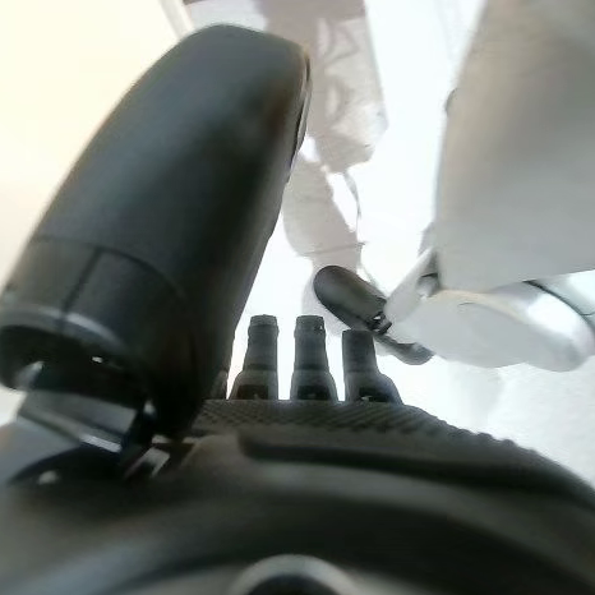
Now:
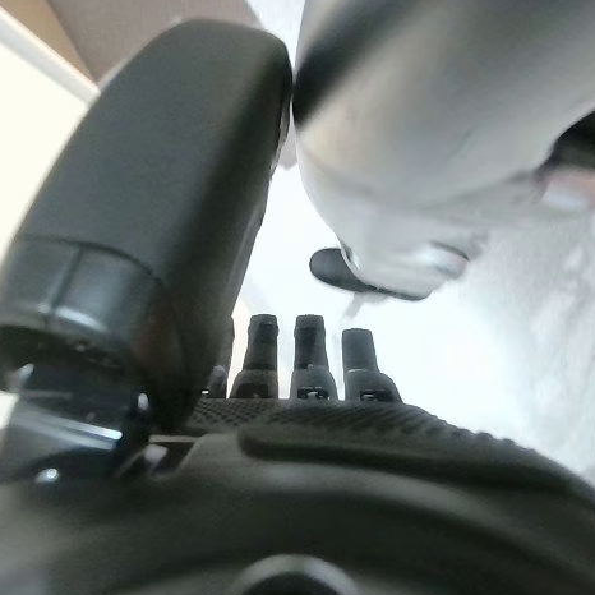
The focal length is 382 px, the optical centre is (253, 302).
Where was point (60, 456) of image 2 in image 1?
moved
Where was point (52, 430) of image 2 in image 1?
moved
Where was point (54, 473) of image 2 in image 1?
moved
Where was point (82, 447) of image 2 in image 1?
moved
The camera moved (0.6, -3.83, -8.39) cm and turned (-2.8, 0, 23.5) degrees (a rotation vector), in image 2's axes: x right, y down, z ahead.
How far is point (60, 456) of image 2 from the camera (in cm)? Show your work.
Match in image 1: it moved, so can't triangulate
Depth ~ 5.3 cm
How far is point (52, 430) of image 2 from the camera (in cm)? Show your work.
Match in image 1: it moved, so can't triangulate
Depth ~ 5.3 cm
